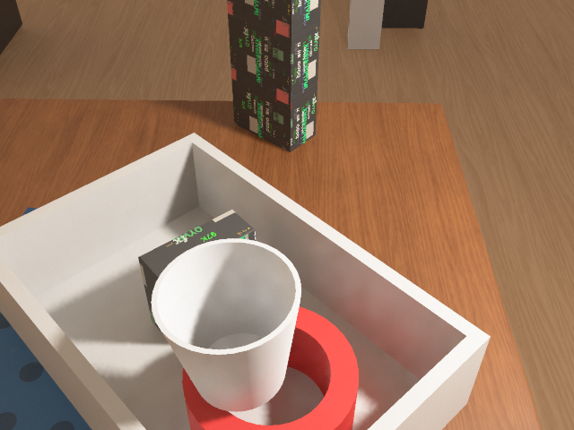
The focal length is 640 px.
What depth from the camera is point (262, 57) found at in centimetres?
61.5

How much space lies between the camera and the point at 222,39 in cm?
229.5

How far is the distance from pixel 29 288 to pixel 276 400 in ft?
0.71

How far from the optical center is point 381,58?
7.205 feet

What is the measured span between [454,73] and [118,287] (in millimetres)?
1827

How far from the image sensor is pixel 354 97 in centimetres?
200.9

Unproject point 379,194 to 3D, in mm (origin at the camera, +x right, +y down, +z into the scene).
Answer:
(89, -19, 612)

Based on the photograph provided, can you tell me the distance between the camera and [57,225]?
1.603 feet

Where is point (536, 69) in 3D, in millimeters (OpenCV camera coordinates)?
(836, -488, 2145)

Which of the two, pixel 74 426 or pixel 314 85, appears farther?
pixel 314 85

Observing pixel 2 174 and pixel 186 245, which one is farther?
pixel 2 174

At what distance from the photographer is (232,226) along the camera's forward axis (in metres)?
0.47

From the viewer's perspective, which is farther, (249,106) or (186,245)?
(249,106)

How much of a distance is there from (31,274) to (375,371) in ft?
0.89

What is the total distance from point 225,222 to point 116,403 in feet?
0.52

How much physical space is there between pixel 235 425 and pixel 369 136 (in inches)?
15.39

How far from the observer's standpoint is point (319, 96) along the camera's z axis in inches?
79.23

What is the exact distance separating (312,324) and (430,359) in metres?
0.08

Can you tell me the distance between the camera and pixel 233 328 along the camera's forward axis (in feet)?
1.36

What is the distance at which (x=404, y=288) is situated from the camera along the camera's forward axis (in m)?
0.42

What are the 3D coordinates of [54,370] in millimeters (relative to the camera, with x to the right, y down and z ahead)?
(-157, 105, 430)
